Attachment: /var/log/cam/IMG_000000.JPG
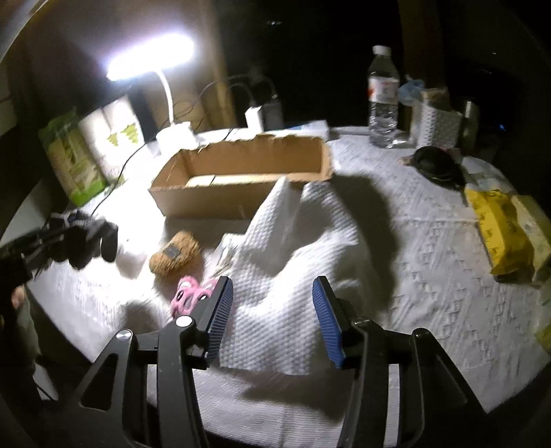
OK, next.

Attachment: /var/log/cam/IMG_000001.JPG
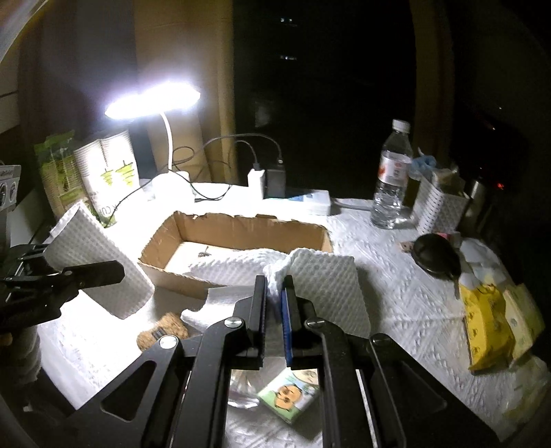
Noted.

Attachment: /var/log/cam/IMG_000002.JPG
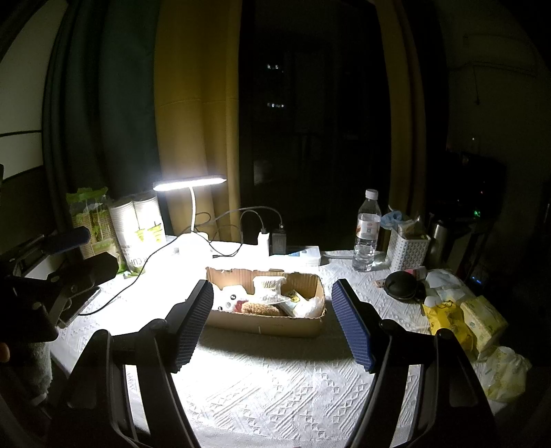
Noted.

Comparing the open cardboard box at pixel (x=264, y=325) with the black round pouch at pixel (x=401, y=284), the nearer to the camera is the open cardboard box.
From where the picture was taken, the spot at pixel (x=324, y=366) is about 0.301 m away.
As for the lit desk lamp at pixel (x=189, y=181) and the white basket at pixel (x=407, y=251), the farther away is the white basket.
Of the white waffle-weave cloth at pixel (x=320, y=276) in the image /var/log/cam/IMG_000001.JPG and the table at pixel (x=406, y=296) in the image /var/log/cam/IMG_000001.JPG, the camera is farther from the table.
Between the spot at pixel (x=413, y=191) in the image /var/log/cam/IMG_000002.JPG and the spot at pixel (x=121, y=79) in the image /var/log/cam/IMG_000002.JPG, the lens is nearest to the spot at pixel (x=121, y=79) in the image /var/log/cam/IMG_000002.JPG.
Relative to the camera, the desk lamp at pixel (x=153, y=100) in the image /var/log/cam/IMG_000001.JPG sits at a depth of 0.245 m.
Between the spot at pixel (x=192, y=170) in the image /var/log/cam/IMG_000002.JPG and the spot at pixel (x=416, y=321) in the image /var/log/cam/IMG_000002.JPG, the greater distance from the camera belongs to the spot at pixel (x=192, y=170) in the image /var/log/cam/IMG_000002.JPG.
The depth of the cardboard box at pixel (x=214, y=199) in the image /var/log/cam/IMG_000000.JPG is 0.266 m.
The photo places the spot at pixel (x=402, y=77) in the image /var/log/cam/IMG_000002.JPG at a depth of 0.712 m.
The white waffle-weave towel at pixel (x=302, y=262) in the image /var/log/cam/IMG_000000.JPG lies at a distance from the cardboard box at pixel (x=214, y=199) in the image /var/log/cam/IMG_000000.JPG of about 0.146 m.
